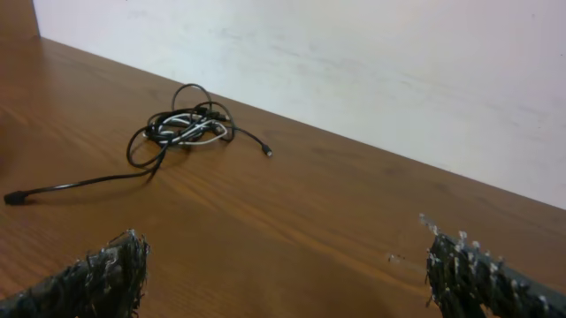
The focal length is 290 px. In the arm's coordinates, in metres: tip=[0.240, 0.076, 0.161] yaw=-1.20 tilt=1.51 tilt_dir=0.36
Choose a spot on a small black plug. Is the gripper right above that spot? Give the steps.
Small black plug: at (14, 199)
Going straight down, the gripper lands: below the image
Error right in the image ~ -0.270 m
Error up in the image ~ 0.182 m
Image right, in the arm's axes = (cos(yaw), sin(yaw)) = (cos(-1.20), sin(-1.20)) = (0.362, -0.932)
Image up, in the arm's axes = (-sin(yaw), cos(yaw)) = (0.932, 0.362)
Move = error right * image right + error up * image up = -0.270 * (0.362, -0.932) + 0.182 * (0.932, 0.362) = (0.072, 0.318) m
New position = tip + move = (0.240, 0.076) + (0.072, 0.318) = (0.312, 0.394) m
Distance to move = sqrt(0.072**2 + 0.318**2) = 0.326 m
Lined up (within 0.02 m)? 0.326 >= 0.02, so no
